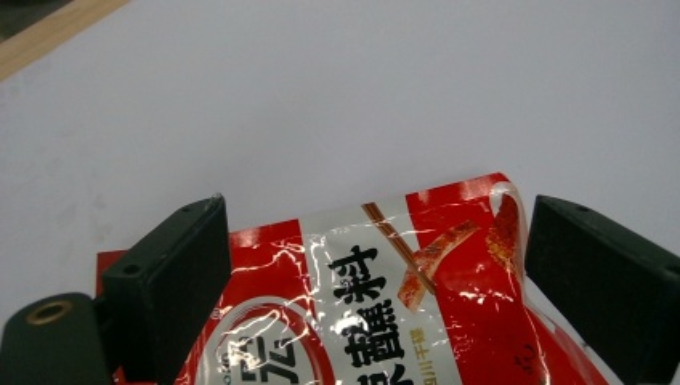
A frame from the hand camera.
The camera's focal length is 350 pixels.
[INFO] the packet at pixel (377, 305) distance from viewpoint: 6.5 inches
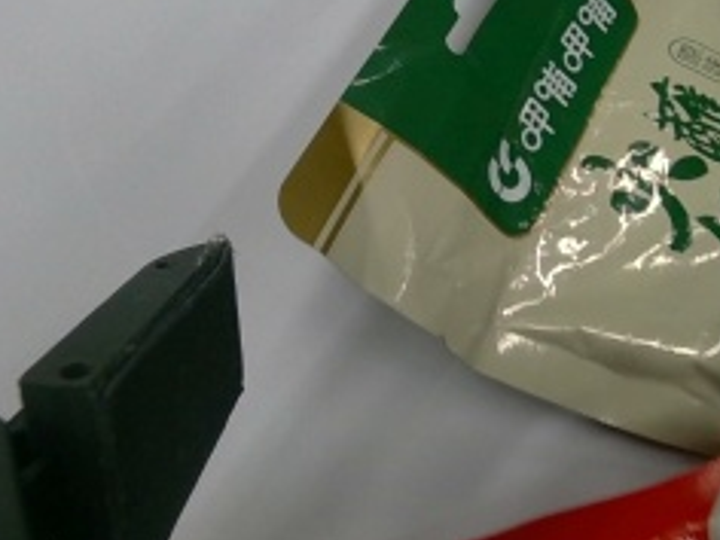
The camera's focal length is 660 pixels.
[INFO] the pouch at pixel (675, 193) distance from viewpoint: 5.4 inches
